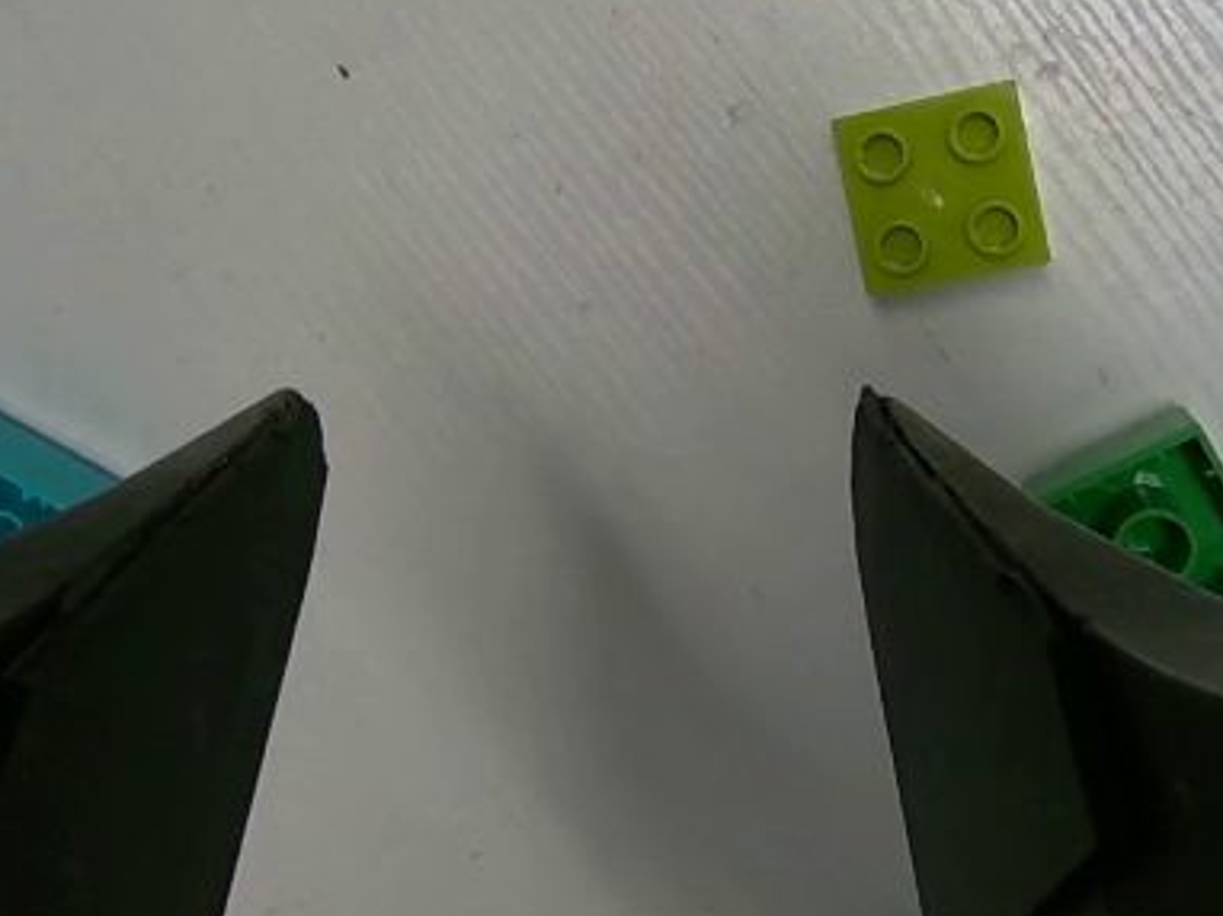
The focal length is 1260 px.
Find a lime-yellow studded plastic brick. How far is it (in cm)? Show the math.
Location: (939, 171)
Endpoints: (849, 209), (1031, 171)
Size in the image = √((1031 - 849)² + (209 - 171)²) = 186 px
Actual size ≈ 3.1 cm
Depth = focal length · actual size / size in the image = 1260 · 3.1 / 186 = 21.0 cm
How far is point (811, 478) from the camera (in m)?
0.243
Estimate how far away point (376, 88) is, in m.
0.260
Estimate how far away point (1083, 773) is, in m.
0.074
